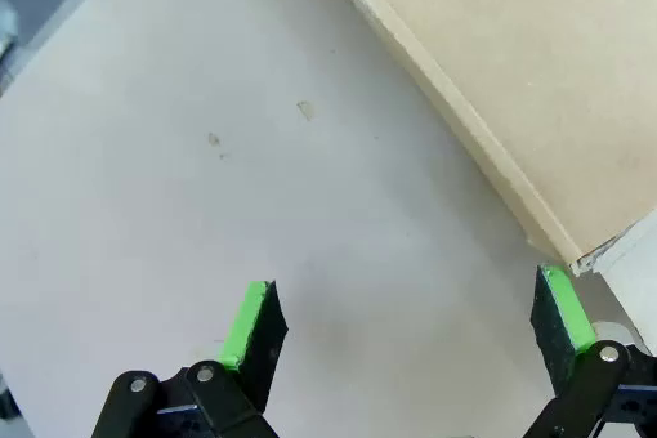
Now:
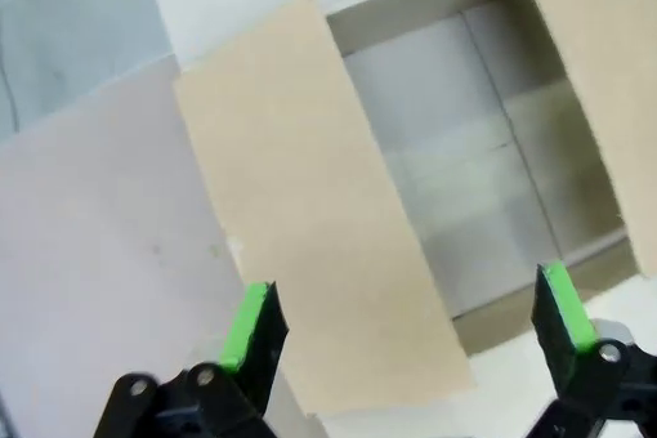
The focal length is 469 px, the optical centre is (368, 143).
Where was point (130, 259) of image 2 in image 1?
[182, 169]
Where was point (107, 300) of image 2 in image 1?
[157, 248]
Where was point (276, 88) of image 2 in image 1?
out of view
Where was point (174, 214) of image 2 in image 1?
[237, 76]
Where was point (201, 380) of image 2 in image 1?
on the gripper
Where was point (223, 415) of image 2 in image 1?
on the gripper
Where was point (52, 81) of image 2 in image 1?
hidden
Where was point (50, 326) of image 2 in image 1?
[85, 321]
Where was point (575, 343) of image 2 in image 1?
on the gripper
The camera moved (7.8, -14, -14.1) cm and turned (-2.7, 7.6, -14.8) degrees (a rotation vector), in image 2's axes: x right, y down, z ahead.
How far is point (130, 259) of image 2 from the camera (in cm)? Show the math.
Match in image 1: (182, 169)
Lens distortion: too large to triangulate
Depth ≈ 39.2 cm
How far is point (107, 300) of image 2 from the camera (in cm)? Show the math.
Match in image 1: (157, 248)
Lens distortion: too large to triangulate
Depth ≈ 38.8 cm
